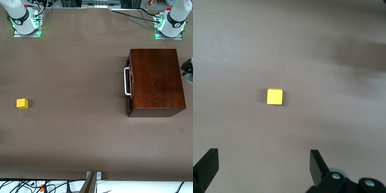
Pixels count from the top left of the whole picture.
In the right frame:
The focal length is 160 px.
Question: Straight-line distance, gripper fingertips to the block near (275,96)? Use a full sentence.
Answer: The block near (275,96) sits 36.3 cm from the gripper's fingertips.

